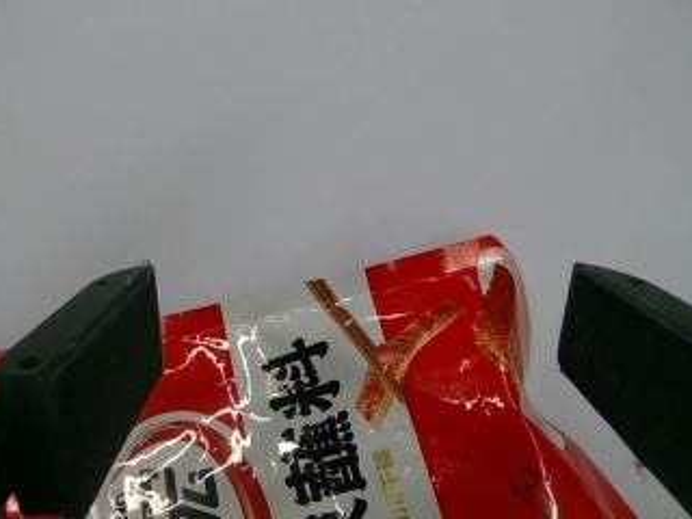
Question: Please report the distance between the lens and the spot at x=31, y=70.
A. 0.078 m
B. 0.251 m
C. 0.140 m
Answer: B. 0.251 m

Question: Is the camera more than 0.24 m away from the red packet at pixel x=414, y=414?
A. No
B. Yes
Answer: A. No

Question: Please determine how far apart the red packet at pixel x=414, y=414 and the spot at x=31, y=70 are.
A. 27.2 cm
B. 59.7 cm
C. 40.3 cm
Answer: A. 27.2 cm

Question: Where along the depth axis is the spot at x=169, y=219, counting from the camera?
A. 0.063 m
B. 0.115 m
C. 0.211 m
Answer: C. 0.211 m

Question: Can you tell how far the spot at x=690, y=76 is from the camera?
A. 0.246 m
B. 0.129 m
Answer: A. 0.246 m

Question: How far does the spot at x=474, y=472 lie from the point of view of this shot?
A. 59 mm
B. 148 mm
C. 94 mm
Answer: B. 148 mm

